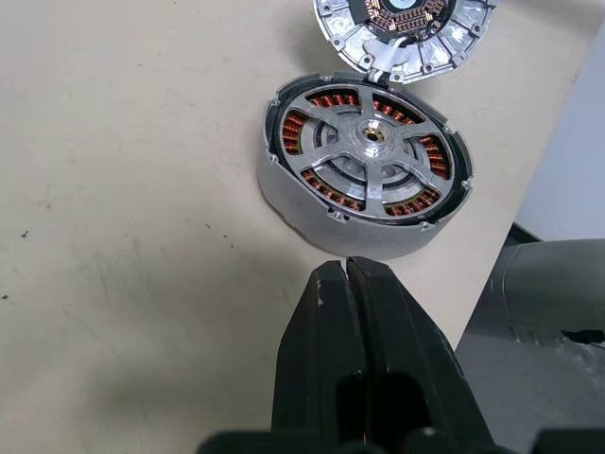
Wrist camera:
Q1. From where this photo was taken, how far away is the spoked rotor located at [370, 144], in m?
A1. 0.152 meters

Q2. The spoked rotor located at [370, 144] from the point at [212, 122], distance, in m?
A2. 0.071 meters

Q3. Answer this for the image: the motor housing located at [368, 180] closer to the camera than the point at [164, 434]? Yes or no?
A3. no

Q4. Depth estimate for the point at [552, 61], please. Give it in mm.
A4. 268 millimeters

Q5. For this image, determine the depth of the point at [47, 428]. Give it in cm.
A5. 10.1 centimeters

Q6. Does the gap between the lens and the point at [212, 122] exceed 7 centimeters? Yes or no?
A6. yes

